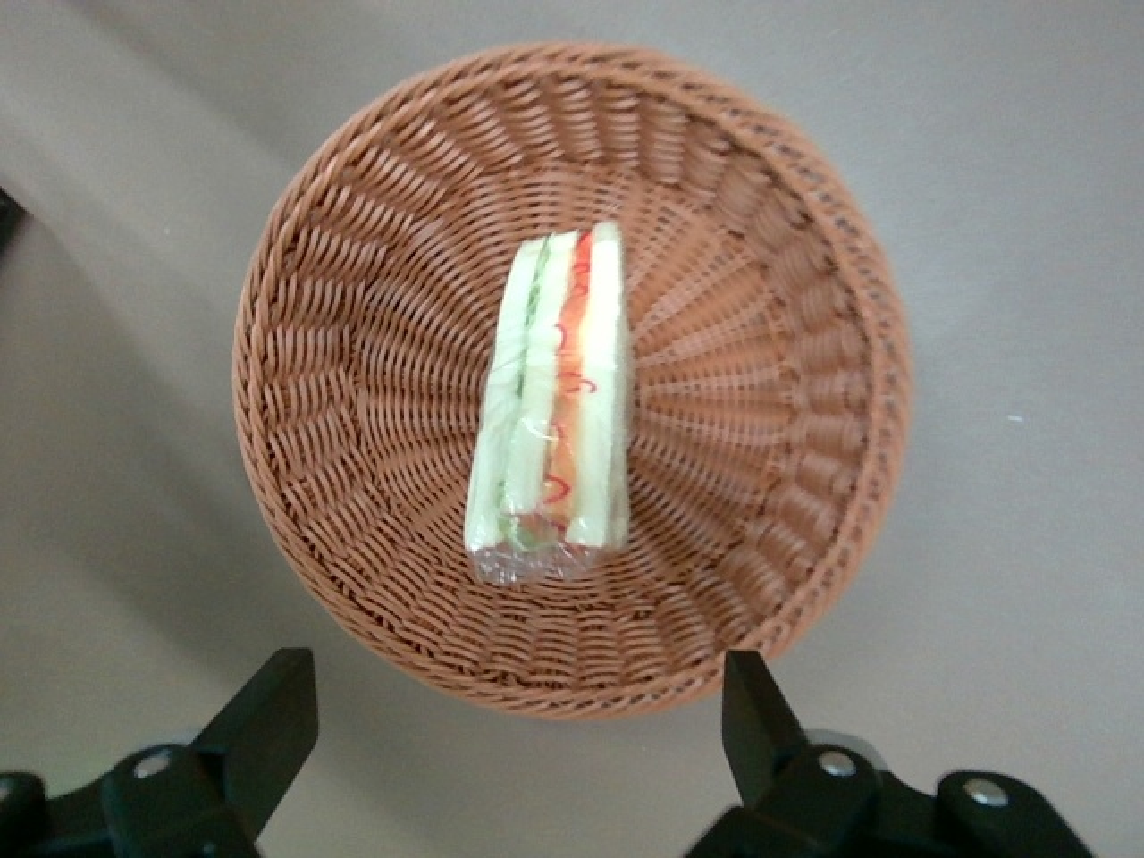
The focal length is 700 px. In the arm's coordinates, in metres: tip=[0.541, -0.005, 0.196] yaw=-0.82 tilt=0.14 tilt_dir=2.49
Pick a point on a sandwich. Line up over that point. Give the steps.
Sandwich: pixel (549, 410)
Going straight down, the gripper lands at: (567, 557)
Offset right in the picture ≈ -0.009 m
Offset up in the picture ≈ 0.046 m
Picture right, in the arm's axes = (cos(yaw), sin(yaw)) = (cos(-0.82), sin(-0.82)) = (0.682, -0.731)
Picture up, in the arm's axes = (-sin(yaw), cos(yaw)) = (0.731, 0.682)
Move = offset right × picture right + offset up × picture up = -0.009 × (0.682, -0.731) + 0.046 × (0.731, 0.682) = (0.027, 0.038) m
Target = tip + move = (0.541, -0.005) + (0.027, 0.038) = (0.568, 0.033) m
Distance to move = √(0.027² + 0.038²) = 0.047 m
Lined up before moving (within 0.02 m)? 0.047 ≥ 0.02, so no
